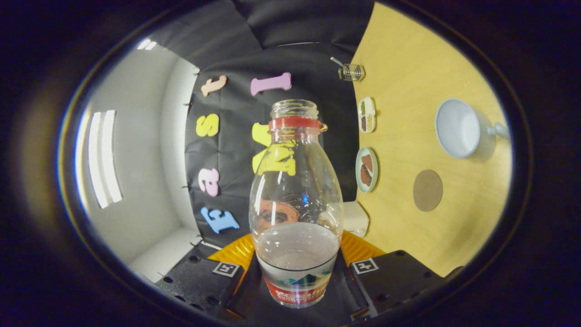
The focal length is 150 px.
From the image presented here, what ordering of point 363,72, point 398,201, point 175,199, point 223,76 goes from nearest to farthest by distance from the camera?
point 398,201 → point 363,72 → point 223,76 → point 175,199

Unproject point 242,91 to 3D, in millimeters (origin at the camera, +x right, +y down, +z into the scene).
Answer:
(-366, -625, 862)

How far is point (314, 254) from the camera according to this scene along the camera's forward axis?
0.073 metres

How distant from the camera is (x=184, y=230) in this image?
128.2 centimetres

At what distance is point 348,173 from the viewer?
75.8 cm

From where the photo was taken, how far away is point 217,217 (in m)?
1.050

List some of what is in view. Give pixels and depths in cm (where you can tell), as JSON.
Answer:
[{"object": "wooden worktop", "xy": [408, 218], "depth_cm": 27.0}, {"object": "round coaster", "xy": [427, 190]}, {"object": "cup", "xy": [459, 128]}]

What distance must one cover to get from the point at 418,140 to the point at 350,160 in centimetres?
51.5

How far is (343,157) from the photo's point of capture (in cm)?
75.8

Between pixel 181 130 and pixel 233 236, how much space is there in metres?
1.220

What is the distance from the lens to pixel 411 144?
268mm

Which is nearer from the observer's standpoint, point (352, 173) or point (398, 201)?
point (398, 201)

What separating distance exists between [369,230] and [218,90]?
4.730 feet

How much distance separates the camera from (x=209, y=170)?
101.2cm

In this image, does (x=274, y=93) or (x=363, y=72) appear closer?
(x=363, y=72)

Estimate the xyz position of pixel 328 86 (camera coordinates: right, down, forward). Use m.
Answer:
(0.200, -0.563, 0.731)

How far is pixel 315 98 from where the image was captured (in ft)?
2.489

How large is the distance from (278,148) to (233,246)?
0.290ft
